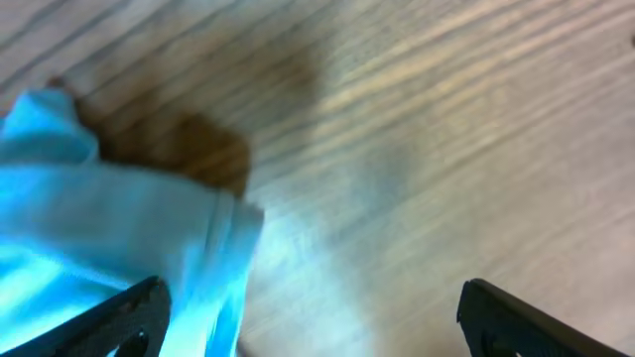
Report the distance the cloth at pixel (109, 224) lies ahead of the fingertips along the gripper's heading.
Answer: 0.022 m from the fingertips.
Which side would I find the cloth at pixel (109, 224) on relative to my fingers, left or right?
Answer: My answer: left.
